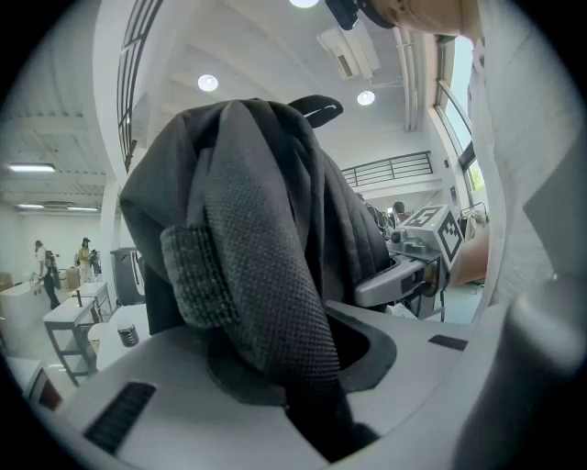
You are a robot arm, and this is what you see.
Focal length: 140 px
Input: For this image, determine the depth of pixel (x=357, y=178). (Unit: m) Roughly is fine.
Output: 4.34 m
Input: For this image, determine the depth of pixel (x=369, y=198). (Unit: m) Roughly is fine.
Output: 4.04 m
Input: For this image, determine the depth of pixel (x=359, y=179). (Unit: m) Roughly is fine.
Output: 4.30 m
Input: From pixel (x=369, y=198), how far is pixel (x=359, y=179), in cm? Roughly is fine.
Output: 80 cm
